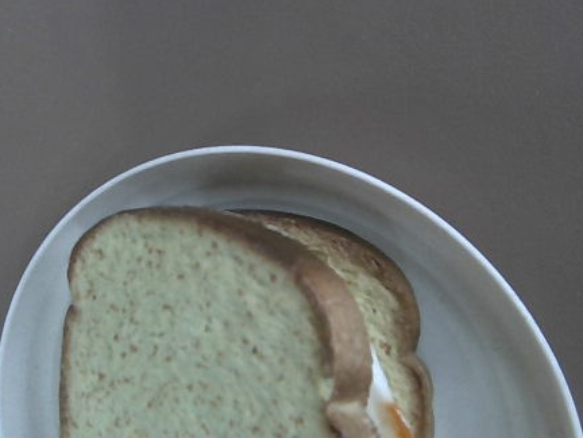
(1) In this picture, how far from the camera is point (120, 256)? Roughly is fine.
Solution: approximately 180 millimeters
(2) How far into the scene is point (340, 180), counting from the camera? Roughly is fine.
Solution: approximately 193 millimeters
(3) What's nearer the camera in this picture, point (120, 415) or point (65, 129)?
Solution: point (120, 415)
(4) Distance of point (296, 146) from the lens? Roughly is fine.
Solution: approximately 213 millimeters
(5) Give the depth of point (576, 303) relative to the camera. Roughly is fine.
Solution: approximately 192 millimeters
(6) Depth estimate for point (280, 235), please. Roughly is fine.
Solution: approximately 171 millimeters
